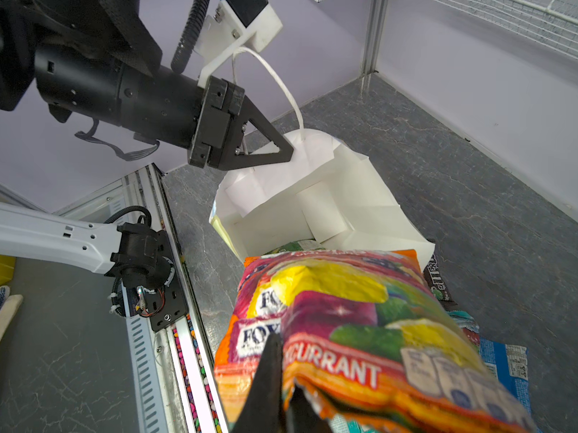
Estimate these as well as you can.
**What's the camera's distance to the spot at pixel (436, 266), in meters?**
It's about 0.447 m away.

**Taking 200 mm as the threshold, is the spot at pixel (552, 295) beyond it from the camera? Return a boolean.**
true

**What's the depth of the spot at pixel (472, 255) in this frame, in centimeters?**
That's 47.4 cm.

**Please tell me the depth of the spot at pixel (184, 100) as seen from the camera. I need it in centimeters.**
Depth: 18.2 cm.

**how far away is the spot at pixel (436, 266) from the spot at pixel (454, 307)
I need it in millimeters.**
64 mm or so.

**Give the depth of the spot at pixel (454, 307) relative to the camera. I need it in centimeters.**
Roughly 42.2 cm from the viewpoint.

